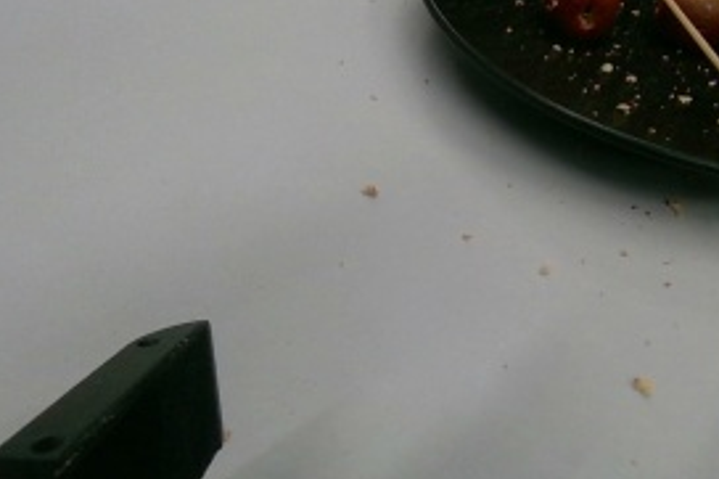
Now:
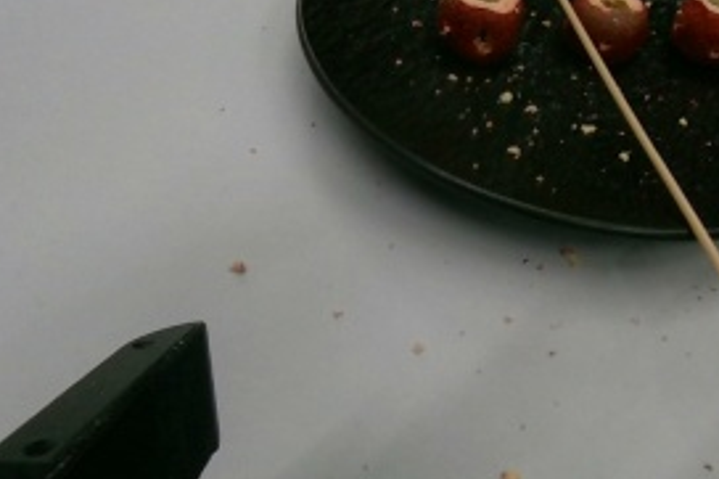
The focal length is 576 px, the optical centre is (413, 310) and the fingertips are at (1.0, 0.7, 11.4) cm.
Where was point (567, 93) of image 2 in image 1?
[661, 71]
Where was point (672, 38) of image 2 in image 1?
out of view
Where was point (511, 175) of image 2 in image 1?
[625, 125]
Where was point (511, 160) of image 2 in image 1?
[621, 114]
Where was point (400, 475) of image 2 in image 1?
[539, 376]
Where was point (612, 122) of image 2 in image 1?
[705, 96]
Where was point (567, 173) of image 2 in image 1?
[673, 129]
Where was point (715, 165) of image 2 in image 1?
out of view
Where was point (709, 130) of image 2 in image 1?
out of view
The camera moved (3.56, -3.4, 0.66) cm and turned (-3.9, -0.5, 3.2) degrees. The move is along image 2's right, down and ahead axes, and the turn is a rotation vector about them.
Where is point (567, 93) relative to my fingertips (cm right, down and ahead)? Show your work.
In image 1: (661, 71)
Lens distortion: small
With the camera's turn undone = (661, 71) rotated by (3.9, 0.5, -3.2) degrees = (660, 8)
Disparity in x = 660 - 567 = 93 px
Pixels from centre = 660 - 413 = 247 px
Depth = (focal length * move right - pixels from centre * move ahead) / disparity = (576 * 3.56 - 247 * 0.66) / 93 = (2050.56 - 163.02) / 93 = 1887.54 / 93 = 20.3 cm
Right of the camera = (x - centre x) * depth / focal length = (567 - 413) * 20.3 / 576 = 5.4 cm
Down from the camera = (y - centre y) * depth / focal length = (93 - 310) * 20.3 / 576 = -7.6 cm
From the fingertips = (right, down, depth) - fingertips = (5.4, -7.6, 20.3) - (1.0, 0.7, 11.4) = (4.4, -8.3, 8.9) cm
Is that point where the fingertips would close? no
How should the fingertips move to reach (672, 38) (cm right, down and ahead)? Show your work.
In image 1: out of view, so can't triangulate
Estimated depth: about 21.8 cm
Right of the camera = (x - centre x) * depth / focal length = (672 - 413) * 21.8 / 576 = 9.8 cm
Down from the camera = (y - centre y) * depth / focal length = (38 - 310) * 21.8 / 576 = -10.3 cm
From the fingertips = (right, down, depth) - fingertips = (9.8, -10.3, 21.8) - (1.0, 0.7, 11.4) = (8.8, -11.0, 10.4) cm
Is that point where the fingertips would close? no
